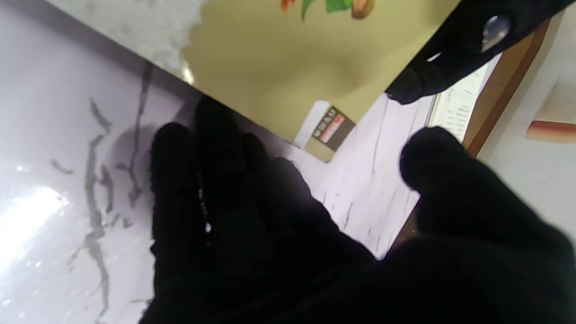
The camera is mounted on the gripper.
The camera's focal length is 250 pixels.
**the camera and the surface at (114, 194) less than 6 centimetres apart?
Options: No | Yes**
No

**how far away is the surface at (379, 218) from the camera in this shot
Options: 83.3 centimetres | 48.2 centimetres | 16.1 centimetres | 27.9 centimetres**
27.9 centimetres

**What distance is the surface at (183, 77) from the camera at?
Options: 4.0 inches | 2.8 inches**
4.0 inches

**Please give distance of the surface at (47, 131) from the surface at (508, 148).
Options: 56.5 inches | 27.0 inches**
27.0 inches

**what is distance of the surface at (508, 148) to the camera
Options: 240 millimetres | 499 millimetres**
499 millimetres

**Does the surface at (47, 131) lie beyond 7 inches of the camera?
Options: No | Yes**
No

